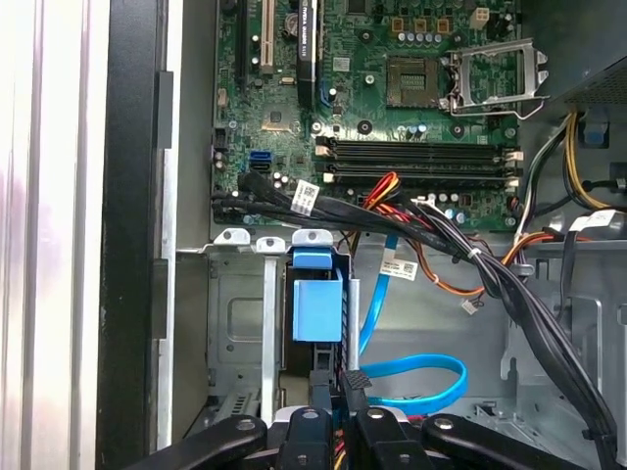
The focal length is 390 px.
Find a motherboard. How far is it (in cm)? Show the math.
Location: (334, 90)
Edge pixels: (216, 115), (513, 115)
Size in the image = 513 − 216 = 297 px
Actual size ≈ 23.9 cm
Depth = focal length × actual size ÷ size in the image = 390 × 23.9 ÷ 297 = 31.4 cm
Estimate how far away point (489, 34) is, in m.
0.314
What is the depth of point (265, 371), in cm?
16.9
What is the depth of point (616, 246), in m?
0.205
